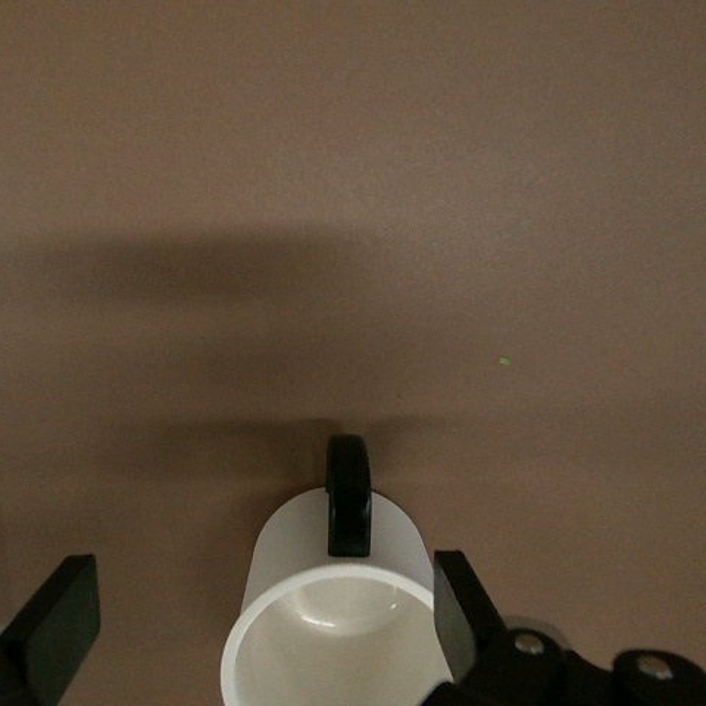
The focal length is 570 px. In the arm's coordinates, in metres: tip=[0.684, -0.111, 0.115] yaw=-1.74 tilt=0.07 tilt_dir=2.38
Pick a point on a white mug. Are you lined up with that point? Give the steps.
White mug: pixel (322, 619)
Going straight down, the gripper lands at: (289, 432)
Error right in the image ≈ 0.017 m
Error up in the image ≈ -0.105 m
Image right, in the arm's axes = (cos(yaw), sin(yaw)) = (cos(-1.74), sin(-1.74)) = (-0.168, -0.986)
Image up, in the arm's axes = (-sin(yaw), cos(yaw)) = (0.986, -0.168)
Move = error right × image right + error up × image up = 0.017 × (-0.168, -0.986) + (-0.105) × (0.986, -0.168) = (-0.106, 0.001) m
New position = tip + move = (0.684, -0.111) + (-0.106, 0.001) = (0.578, -0.110) m
Length of the move = √((-0.106)² + 0.001²) = 0.106 m
Lined up (within 0.02 m)? 0.106 ≥ 0.02, so no
